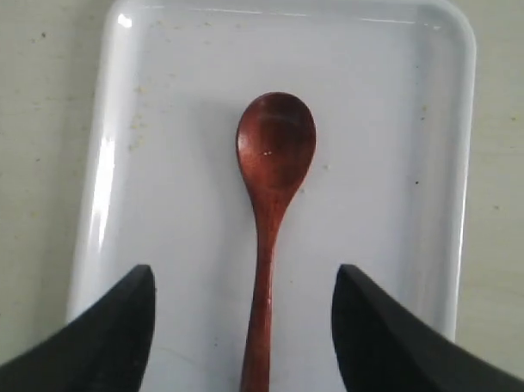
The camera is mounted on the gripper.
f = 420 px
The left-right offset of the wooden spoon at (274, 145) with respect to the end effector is 0.016 m to the right.
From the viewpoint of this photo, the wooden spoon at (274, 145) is 0.221 m away.
